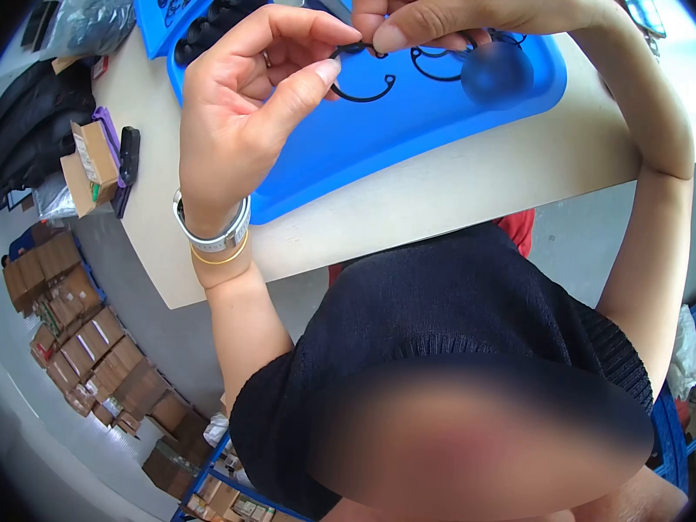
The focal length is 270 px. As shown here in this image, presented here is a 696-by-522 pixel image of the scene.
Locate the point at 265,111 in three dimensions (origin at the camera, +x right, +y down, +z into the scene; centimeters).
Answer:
(-3.7, -6.5, 10.0)

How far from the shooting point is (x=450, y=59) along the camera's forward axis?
17.5 cm

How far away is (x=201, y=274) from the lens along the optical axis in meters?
0.28

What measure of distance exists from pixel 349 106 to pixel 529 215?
0.35 meters

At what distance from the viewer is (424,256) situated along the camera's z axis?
26.0cm

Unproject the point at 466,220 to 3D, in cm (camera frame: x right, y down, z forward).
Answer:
(12.2, -4.1, 25.4)

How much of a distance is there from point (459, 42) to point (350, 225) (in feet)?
0.74

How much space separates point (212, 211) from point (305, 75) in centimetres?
8.8

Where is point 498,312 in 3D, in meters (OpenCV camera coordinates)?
(0.117, 0.041, 0.181)

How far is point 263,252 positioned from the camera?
0.36 m

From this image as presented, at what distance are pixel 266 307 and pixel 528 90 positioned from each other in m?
0.35

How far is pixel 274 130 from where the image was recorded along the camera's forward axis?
0.10 meters

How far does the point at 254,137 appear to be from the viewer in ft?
0.34

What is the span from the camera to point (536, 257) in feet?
3.00

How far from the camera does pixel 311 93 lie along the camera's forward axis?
0.10m

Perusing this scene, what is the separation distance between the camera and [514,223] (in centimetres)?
37.5
